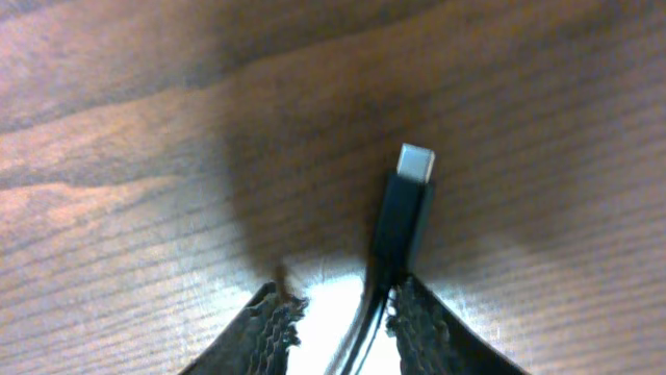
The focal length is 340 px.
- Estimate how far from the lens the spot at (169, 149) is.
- 9 cm
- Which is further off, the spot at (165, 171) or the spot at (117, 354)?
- the spot at (117, 354)
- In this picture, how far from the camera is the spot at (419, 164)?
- 8 cm
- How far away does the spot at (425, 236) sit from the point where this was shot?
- 9 cm
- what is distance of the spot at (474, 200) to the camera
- 9 cm
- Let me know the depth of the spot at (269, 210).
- 9 cm
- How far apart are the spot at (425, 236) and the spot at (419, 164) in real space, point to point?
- 2 cm
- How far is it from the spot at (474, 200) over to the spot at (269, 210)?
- 5 cm
